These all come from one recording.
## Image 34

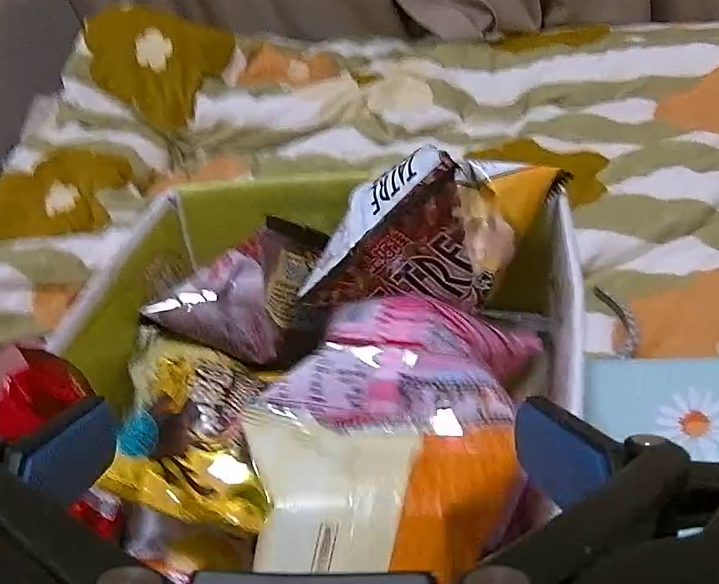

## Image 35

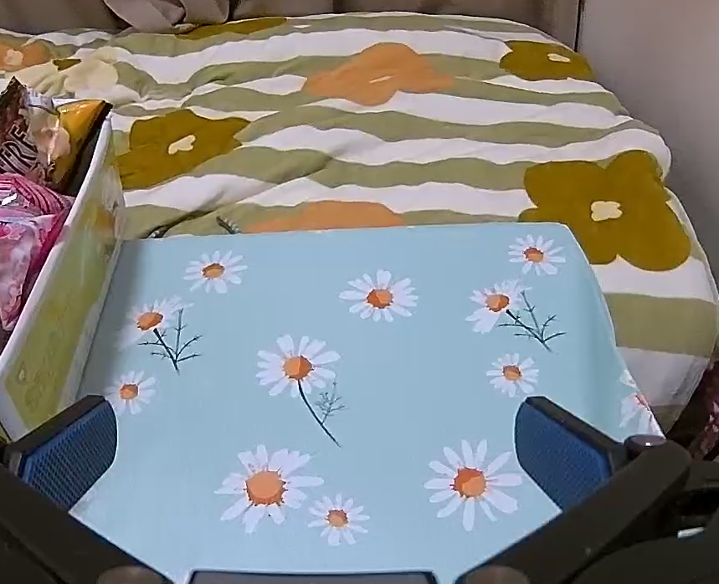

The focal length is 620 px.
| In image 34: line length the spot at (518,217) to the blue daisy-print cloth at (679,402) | 159 mm |
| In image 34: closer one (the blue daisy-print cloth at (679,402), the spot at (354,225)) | the spot at (354,225) |
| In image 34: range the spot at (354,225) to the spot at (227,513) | 141 mm |
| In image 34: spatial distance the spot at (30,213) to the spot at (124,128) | 263 mm |
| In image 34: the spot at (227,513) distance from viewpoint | 222 mm |
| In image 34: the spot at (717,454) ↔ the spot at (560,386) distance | 151 mm |
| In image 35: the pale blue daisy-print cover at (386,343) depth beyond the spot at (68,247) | 98 mm |
